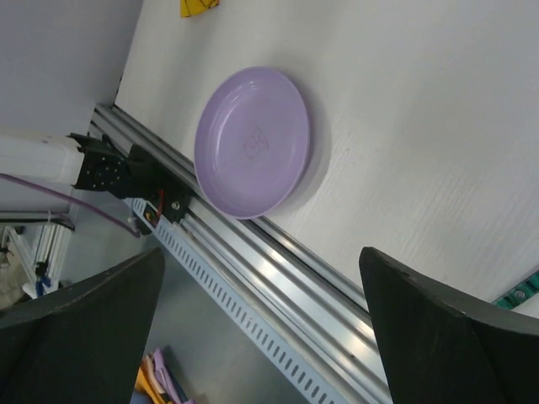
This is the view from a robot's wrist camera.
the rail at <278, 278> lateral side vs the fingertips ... right
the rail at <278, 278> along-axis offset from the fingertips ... 0.121 m
